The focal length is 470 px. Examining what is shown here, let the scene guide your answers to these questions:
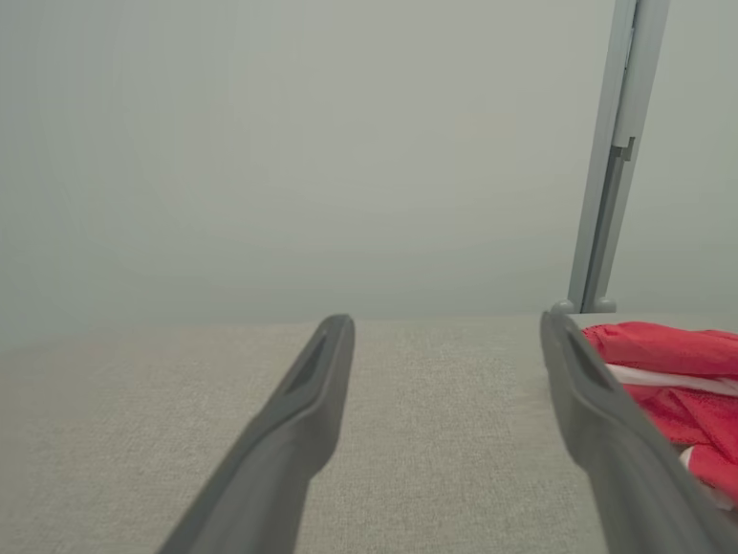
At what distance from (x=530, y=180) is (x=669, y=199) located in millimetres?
236

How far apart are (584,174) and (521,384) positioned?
0.447 metres

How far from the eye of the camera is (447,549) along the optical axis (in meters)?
0.227

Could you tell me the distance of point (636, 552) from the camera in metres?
0.058

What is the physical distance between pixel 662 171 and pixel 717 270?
0.717 ft

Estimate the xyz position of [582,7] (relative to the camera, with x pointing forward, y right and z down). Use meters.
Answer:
(0.566, 0.274, -0.352)

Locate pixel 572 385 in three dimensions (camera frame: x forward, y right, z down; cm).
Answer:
(8.1, 3.6, 1.9)

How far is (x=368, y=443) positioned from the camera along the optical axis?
29.8 centimetres

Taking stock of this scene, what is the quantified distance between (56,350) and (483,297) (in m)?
0.538

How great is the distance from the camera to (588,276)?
2.428 feet

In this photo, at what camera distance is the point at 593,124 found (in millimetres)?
629

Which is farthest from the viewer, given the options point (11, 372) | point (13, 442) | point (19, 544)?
point (11, 372)

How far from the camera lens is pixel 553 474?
0.847 ft

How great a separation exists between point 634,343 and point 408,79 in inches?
18.45

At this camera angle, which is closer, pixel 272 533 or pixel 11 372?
pixel 272 533

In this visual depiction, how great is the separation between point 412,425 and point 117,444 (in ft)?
0.595

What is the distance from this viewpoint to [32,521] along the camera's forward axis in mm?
271

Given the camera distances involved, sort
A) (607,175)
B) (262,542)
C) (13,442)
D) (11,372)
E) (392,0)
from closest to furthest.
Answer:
(262,542), (13,442), (11,372), (392,0), (607,175)

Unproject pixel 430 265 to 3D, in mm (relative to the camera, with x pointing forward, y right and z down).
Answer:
(728, 95, -17)

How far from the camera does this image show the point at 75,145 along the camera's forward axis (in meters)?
0.660

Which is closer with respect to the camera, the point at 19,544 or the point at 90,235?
the point at 19,544

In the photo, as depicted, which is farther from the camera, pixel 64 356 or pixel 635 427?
pixel 64 356

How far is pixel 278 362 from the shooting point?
0.397 m
